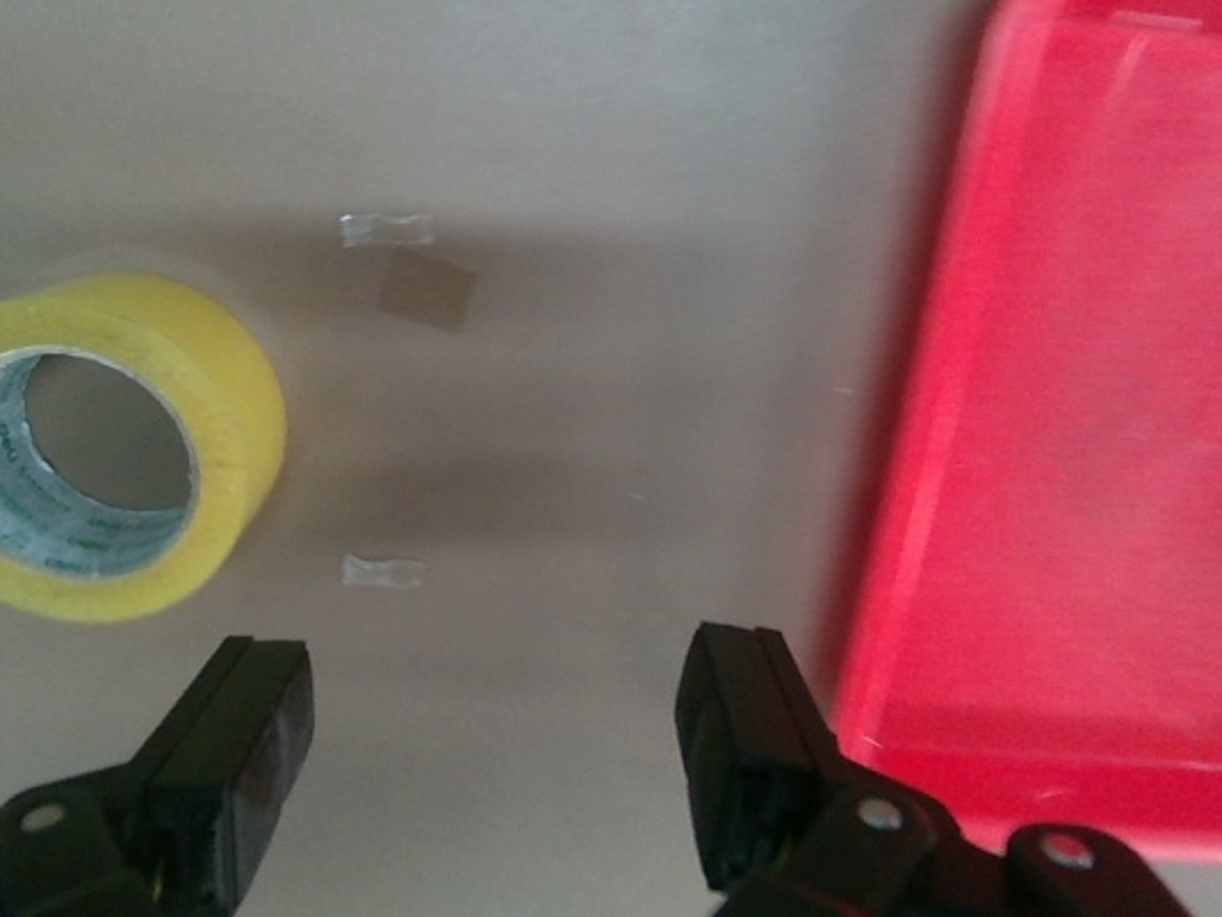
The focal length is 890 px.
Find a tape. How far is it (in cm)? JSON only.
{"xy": [60, 553], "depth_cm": 28.7}
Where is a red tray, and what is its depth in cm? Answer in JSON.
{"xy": [1068, 648], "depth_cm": 35.2}
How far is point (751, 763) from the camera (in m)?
0.118
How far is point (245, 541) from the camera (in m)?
0.331
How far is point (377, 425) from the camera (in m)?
0.320
